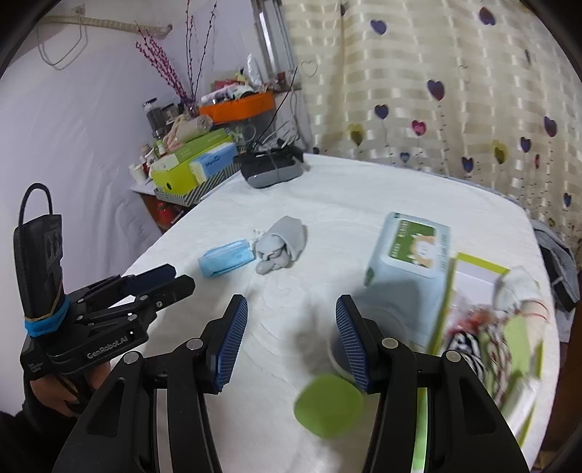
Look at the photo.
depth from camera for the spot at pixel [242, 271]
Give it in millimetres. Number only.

329

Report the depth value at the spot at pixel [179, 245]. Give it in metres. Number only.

0.412

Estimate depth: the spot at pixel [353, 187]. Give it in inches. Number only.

17.3

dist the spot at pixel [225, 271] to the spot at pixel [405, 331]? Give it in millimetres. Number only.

261

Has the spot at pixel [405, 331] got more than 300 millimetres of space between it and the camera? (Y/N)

N

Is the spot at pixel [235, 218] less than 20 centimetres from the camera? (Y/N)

N

